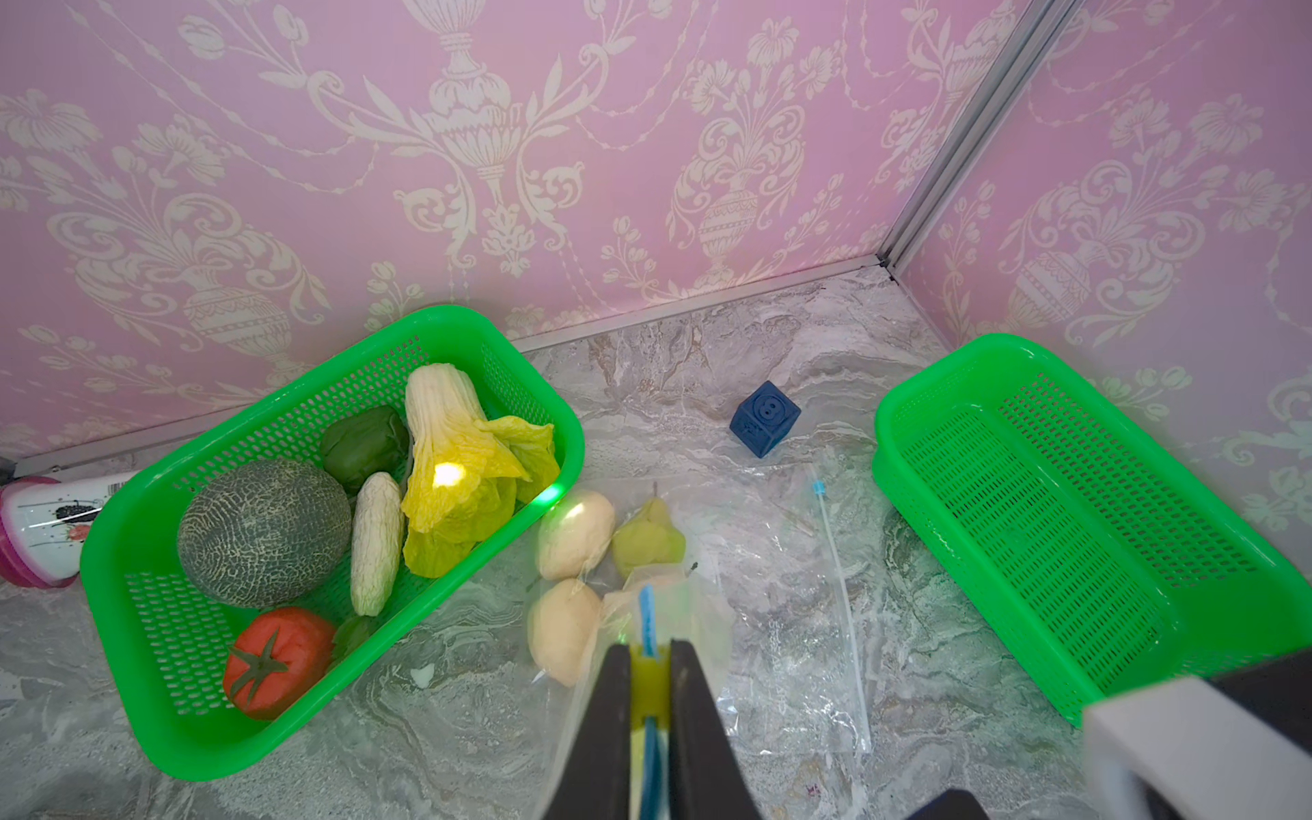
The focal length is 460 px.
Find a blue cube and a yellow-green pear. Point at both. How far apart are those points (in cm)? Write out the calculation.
Blue cube: at (764, 417), depth ≈ 52.6 cm
Yellow-green pear: at (648, 544), depth ≈ 44.1 cm
Gap across the image ≈ 17.3 cm
Depth gap = 52.6 - 44.1 = 8.5 cm
Total distance = sqrt(gap across the image^2 + depth gap^2) = sqrt(17.3^2 + 8.5^2) = 19.3 cm
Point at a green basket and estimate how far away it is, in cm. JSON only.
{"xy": [115, 626], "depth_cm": 34.9}
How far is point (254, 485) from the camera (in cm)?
37.9
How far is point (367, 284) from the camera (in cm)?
49.1
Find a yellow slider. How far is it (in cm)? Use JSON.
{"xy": [648, 679], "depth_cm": 8.9}
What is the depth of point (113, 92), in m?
0.310
